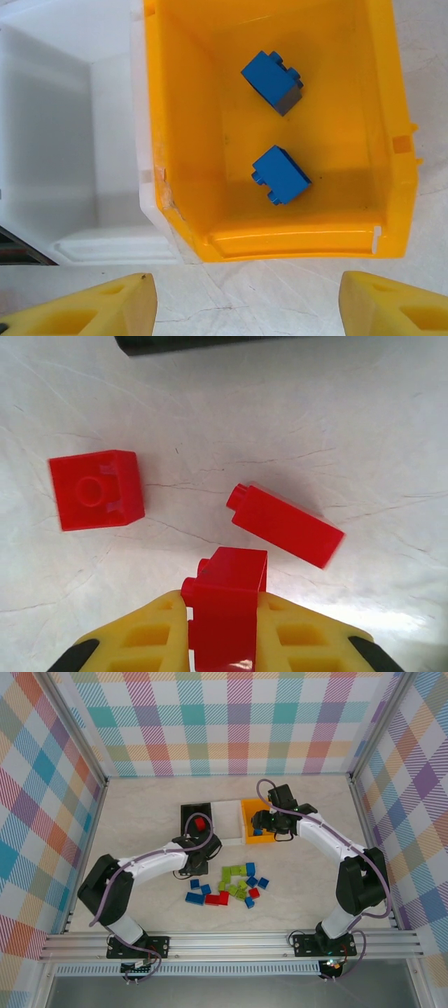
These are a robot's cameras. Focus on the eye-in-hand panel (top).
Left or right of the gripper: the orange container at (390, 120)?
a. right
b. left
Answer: a
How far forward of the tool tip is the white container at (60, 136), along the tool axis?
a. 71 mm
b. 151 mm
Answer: b
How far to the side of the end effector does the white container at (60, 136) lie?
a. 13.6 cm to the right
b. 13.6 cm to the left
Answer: b
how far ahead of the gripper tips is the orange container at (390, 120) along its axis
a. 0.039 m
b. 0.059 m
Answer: b
